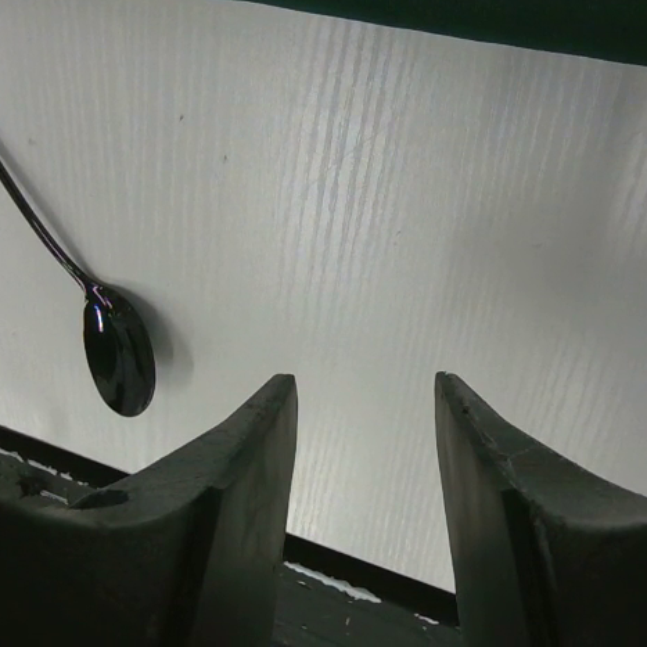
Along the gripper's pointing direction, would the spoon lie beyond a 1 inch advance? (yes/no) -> yes
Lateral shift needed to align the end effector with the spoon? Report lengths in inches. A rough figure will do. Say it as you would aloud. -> four inches left
